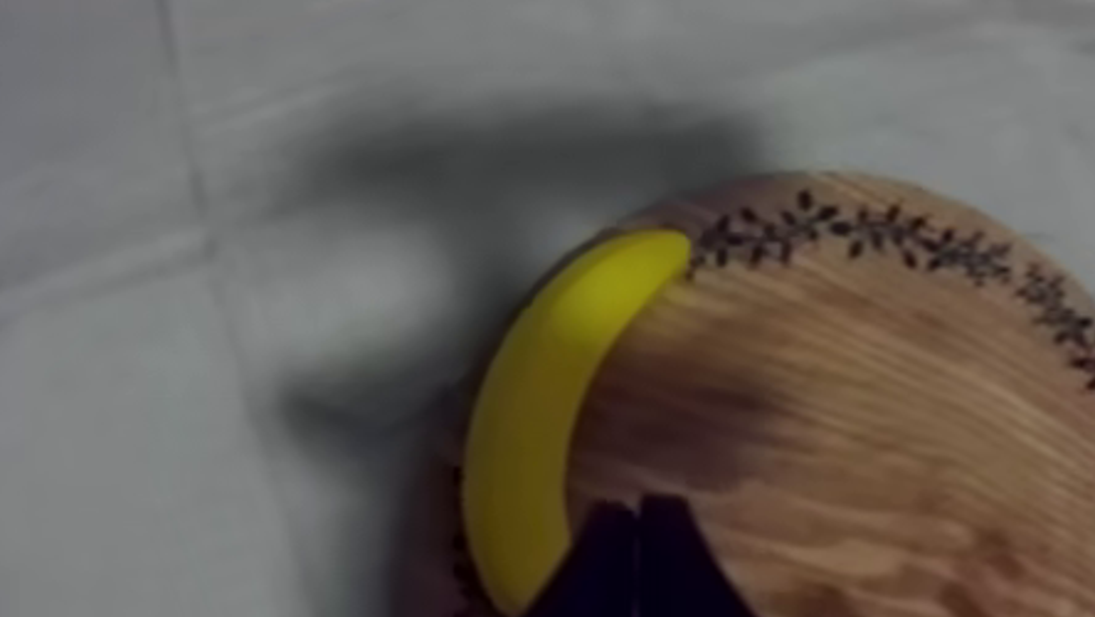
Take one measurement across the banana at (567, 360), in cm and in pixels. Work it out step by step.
Actual size ≈ 11.8 cm
Opposite edges: (478, 576), (621, 234)
Size in the image = √((621 - 478)² + (576 - 234)²) = 371 px
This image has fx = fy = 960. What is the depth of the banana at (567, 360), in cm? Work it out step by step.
Distance from the camera = focal length × actual size / size in the image = 960 × 11.8 / 371 = 30.5 cm
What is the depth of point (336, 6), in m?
0.337
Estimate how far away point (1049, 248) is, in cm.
36.8
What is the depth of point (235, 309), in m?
0.315
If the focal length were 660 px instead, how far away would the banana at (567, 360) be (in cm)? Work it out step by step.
Distance from the camera = focal length × actual size / size in the image = 660 × 11.8 / 371 = 21.0 cm
